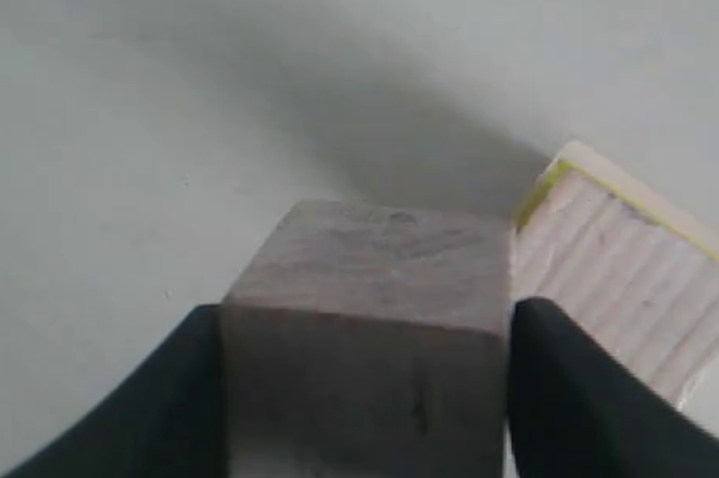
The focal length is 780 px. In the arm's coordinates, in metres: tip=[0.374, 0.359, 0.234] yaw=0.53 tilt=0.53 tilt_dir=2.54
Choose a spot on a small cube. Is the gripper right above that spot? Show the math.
Small cube: pixel (366, 380)
Spot straight below the gripper: (373, 363)
Offset right in the picture ≈ 0.004 m
Offset up in the picture ≈ 0.001 m
Picture right, in the arm's axes = (cos(yaw), sin(yaw)) = (cos(0.53), sin(0.53)) = (0.863, 0.506)
Picture up, in the arm's axes = (-sin(yaw), cos(yaw)) = (-0.506, 0.863)
Move = offset right * picture right + offset up * picture up = 0.004 * (0.863, 0.506) + 0.001 * (-0.506, 0.863) = (0.003, 0.003) m
Target = tip + move = (0.374, 0.359) + (0.003, 0.003) = (0.377, 0.362) m
Length of the move = sqrt(0.003^2 + 0.003^2) = 0.004 m
Lined up (within 0.02 m)? 0.004 < 0.02, so yes
